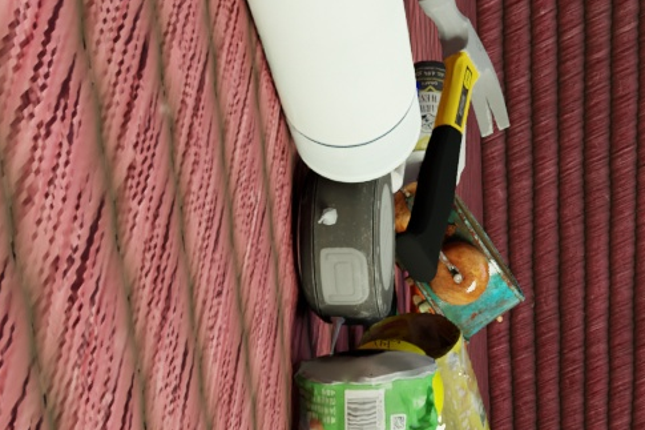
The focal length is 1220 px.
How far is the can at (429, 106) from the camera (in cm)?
104.6
